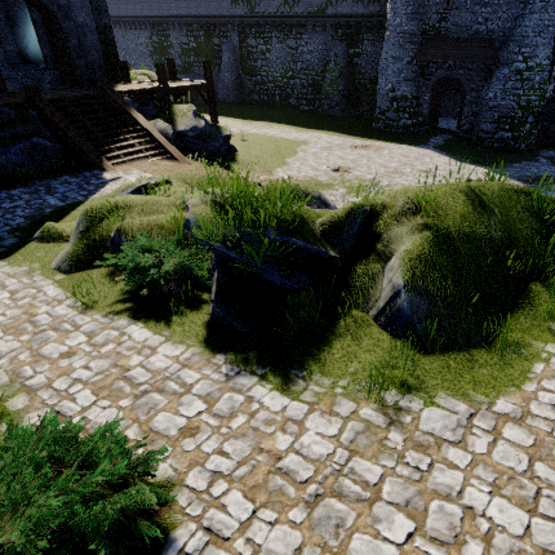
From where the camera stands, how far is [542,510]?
3.47 metres

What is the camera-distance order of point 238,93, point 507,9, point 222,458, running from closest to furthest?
point 222,458, point 507,9, point 238,93

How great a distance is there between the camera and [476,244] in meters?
6.59

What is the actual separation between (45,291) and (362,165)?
1844 centimetres

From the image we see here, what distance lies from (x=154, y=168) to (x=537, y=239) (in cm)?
1414

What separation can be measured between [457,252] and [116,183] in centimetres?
1237

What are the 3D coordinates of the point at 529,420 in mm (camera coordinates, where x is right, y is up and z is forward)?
(2881, -1631, 4337)

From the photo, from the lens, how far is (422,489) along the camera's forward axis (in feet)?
12.6

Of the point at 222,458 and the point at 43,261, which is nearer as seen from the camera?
the point at 222,458

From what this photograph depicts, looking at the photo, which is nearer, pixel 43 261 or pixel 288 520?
pixel 288 520

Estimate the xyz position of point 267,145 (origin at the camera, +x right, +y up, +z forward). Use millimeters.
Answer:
(-462, 8633, 27756)

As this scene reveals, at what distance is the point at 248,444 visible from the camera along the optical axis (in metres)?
4.64

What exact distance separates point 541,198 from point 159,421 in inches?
326

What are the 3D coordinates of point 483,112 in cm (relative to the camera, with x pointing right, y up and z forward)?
(1456, 1154, 2792)

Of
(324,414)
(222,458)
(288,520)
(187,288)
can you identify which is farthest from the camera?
(187,288)

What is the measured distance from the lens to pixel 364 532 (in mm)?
3573

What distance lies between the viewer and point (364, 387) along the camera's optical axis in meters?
5.16

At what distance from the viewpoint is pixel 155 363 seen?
6178mm

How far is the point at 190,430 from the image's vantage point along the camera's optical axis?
4.95 meters

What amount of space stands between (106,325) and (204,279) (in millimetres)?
1822

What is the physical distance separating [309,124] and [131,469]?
109ft

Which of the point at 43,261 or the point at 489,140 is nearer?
the point at 43,261

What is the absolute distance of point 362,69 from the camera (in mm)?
36054
